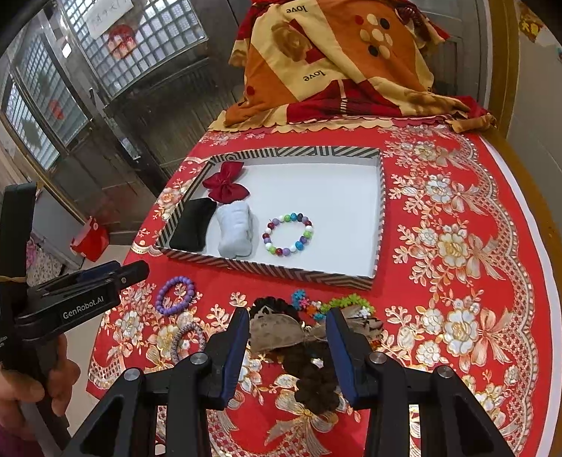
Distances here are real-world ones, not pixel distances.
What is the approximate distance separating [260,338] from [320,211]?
194 mm

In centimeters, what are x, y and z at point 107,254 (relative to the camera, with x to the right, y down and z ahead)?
(-177.9, 20.4, 186.3)

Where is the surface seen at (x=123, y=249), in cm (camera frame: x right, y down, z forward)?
(-146.4, 15.4, 178.8)

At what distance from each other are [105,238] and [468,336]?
2.726 metres

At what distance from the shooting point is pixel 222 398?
0.057 metres

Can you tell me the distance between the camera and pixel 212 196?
0.378 m

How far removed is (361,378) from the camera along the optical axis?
0.063 meters

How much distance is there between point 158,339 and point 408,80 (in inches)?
29.73

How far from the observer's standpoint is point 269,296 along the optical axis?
258mm

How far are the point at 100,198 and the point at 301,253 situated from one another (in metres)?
2.019

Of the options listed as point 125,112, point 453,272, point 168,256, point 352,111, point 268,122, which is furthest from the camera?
point 125,112

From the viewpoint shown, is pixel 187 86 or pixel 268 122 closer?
pixel 268 122

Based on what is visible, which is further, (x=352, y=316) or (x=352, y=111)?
(x=352, y=111)

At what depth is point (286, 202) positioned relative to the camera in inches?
14.04

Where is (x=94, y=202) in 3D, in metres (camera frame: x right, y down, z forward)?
(-1.712, -0.300, 1.609)

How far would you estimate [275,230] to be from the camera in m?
0.328

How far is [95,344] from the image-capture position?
0.291m

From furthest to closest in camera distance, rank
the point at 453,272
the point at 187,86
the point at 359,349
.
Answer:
the point at 187,86 > the point at 453,272 > the point at 359,349

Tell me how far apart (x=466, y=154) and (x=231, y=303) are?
49.9 centimetres

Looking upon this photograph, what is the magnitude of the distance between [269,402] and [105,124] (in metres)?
1.365

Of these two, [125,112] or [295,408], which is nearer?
[295,408]

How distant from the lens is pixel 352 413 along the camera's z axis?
16.4 centimetres

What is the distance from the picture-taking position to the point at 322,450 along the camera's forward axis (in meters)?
0.145
